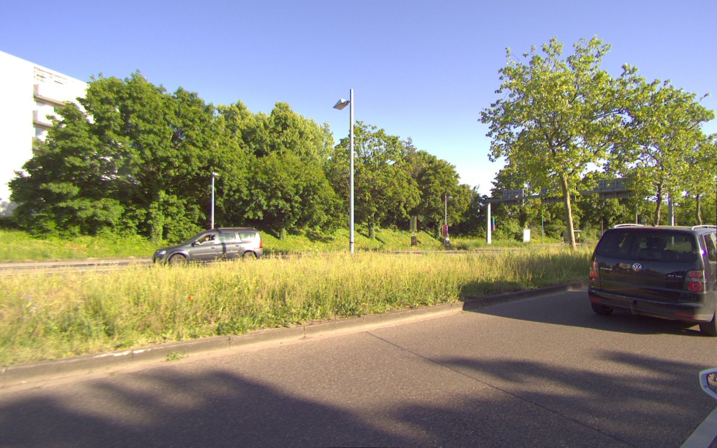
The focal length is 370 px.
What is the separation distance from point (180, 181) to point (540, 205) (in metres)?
61.8

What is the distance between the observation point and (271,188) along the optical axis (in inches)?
1240

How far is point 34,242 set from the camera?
2547 centimetres

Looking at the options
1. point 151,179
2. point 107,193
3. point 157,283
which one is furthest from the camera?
point 107,193

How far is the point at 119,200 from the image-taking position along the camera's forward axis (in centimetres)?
2903

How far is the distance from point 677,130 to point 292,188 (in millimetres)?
29367

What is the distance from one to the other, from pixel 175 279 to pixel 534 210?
7429 cm

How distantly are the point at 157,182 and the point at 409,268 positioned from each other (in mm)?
28151

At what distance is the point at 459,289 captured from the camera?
730cm

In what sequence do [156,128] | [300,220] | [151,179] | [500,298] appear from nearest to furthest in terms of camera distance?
[500,298], [156,128], [151,179], [300,220]

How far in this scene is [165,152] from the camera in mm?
26411

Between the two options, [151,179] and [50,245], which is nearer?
[50,245]

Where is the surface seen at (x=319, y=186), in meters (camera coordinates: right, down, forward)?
(-3.90, -3.61, 34.10)

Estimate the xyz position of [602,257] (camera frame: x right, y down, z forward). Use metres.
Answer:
(3.66, 0.45, 5.58)

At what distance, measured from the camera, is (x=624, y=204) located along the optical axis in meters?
75.8

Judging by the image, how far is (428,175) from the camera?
46431 millimetres

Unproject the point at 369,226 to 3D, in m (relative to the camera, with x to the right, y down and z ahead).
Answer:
(0.93, 0.00, 42.47)

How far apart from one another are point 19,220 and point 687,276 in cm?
3675

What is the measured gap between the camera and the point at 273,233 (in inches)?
1415

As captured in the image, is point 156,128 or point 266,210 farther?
point 266,210

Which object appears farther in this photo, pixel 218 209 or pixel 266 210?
pixel 266 210

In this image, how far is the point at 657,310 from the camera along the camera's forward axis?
5015 millimetres

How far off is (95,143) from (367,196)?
26821 millimetres
